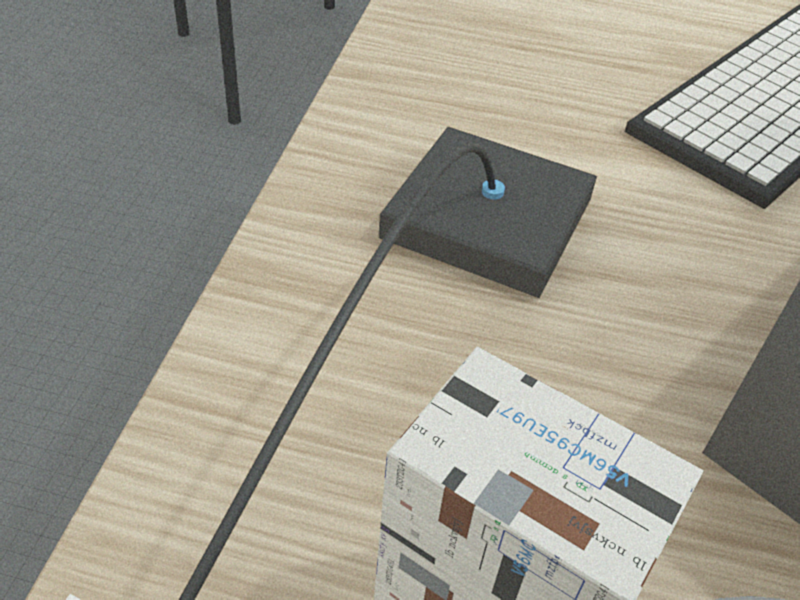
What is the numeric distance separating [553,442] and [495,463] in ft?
0.08

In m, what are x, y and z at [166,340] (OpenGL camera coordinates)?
(-0.390, -0.068, -1.457)

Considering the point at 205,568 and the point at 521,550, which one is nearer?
the point at 521,550

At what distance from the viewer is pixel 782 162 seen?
26.81 inches

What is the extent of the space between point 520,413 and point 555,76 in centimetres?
51.7

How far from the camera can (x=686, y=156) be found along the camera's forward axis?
2.266ft

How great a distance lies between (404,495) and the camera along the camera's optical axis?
1.069 feet

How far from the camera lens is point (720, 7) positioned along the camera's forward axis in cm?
88.2

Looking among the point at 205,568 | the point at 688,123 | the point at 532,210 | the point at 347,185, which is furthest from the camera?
the point at 688,123

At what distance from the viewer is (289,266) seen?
0.59 m

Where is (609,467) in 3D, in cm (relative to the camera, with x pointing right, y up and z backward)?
(7.6, -6.1, -31.5)

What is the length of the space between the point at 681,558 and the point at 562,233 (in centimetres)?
22.8

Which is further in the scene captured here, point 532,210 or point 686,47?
point 686,47

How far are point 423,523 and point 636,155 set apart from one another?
462 mm

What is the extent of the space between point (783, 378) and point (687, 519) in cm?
9.7

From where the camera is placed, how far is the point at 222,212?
1.68 m

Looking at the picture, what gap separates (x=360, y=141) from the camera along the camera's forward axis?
695mm

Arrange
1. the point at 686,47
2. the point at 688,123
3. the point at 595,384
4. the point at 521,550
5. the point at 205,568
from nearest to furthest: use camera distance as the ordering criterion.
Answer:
1. the point at 521,550
2. the point at 205,568
3. the point at 595,384
4. the point at 688,123
5. the point at 686,47

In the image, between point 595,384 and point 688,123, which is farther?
point 688,123

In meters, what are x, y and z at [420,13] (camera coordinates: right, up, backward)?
(0.020, 0.275, -0.838)

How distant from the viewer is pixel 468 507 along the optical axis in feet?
1.00

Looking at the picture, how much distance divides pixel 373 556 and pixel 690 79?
20.50 inches

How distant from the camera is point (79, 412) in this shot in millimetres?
1349
